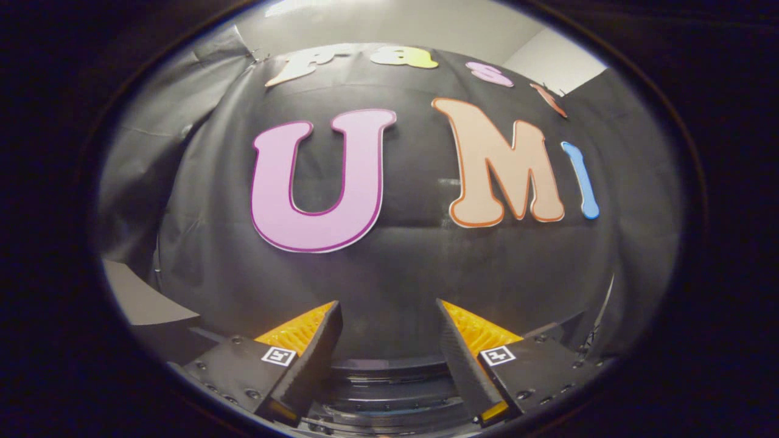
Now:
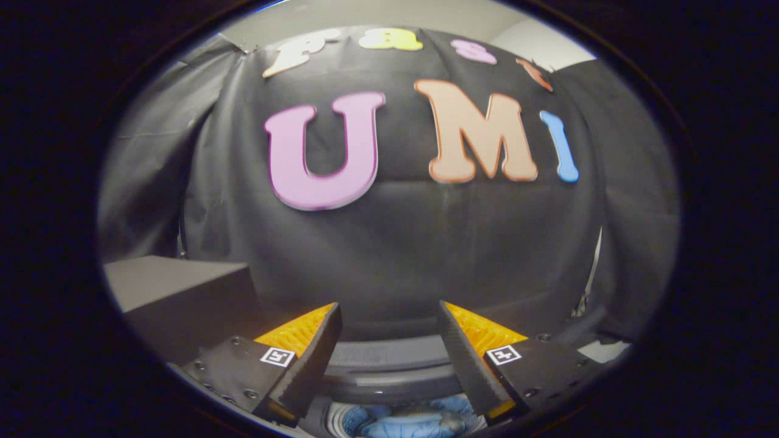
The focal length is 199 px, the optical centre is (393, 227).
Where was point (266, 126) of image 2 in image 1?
[256, 143]
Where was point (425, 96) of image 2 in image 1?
[444, 116]
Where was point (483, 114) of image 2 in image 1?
[509, 142]
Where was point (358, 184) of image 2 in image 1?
[355, 224]
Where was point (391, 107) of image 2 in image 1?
[401, 128]
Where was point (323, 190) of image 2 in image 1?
[310, 228]
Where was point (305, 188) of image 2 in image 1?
[288, 224]
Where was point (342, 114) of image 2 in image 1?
[342, 133]
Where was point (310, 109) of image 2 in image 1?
[306, 126]
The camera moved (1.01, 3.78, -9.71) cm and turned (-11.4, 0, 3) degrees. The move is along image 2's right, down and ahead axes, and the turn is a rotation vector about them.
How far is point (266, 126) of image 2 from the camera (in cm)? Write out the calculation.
Same point in image 1: (256, 143)
Lens distortion: too large to triangulate
Estimated depth ≈ 38.9 cm
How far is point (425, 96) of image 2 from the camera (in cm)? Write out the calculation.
Same point in image 1: (444, 116)
Lens distortion: too large to triangulate
Estimated depth ≈ 38.5 cm
